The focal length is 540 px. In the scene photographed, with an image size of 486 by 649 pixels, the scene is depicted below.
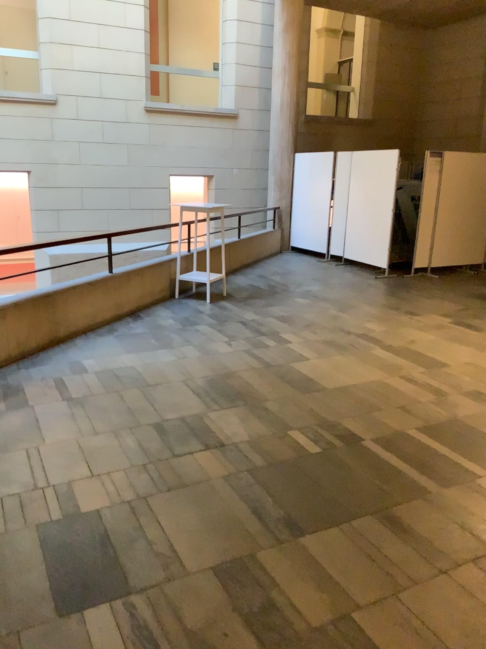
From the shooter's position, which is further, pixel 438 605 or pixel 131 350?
pixel 131 350

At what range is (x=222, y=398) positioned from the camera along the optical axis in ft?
13.0

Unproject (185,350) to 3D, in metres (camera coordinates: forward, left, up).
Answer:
(4.87, 0.52, -0.29)

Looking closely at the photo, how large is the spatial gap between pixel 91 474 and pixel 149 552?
0.73 meters

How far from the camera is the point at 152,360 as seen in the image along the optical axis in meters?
4.61

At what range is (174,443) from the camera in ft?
10.8

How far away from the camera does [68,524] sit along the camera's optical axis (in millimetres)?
2500

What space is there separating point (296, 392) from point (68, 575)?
2248 millimetres

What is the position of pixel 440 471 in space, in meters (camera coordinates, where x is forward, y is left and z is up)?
(3.04, -1.12, -0.87)

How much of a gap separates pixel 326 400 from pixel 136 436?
1417mm

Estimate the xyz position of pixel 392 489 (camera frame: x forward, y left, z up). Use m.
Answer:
(2.87, -0.80, -0.91)

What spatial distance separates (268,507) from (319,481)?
0.38 meters

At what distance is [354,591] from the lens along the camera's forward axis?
7.08ft

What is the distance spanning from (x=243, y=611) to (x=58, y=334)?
350cm

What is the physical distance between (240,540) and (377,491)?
831 millimetres

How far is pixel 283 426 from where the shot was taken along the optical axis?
356 centimetres

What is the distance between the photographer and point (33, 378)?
4188 millimetres

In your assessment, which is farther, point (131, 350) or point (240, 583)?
point (131, 350)

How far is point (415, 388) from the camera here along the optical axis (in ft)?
13.8

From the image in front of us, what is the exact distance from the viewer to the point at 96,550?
234 cm
